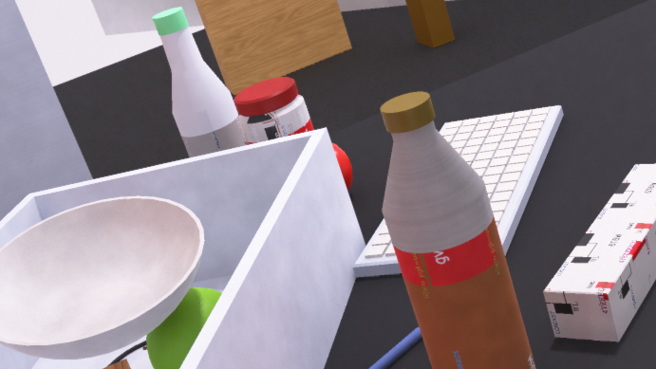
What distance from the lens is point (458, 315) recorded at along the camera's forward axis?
0.622 m

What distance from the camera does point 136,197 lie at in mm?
809

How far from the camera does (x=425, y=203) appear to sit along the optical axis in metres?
0.599

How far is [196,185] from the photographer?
0.928m

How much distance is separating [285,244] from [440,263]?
6.54 inches

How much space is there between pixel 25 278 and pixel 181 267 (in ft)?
0.397

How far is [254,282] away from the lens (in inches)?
26.71

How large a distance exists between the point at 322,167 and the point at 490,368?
0.277 m

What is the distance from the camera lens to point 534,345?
70.9 centimetres

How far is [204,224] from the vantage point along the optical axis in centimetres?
94.4

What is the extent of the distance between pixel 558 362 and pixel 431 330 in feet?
0.340

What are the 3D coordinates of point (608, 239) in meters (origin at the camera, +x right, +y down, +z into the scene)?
(0.199, 0.039, 0.731)

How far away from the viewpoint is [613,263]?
2.294 ft

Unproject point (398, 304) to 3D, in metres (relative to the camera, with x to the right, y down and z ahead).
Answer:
(0.056, 0.095, 0.821)

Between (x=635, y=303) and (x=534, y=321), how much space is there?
0.073m

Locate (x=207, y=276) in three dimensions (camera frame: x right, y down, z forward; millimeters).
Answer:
(-112, 86, 968)

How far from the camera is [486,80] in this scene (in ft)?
4.114
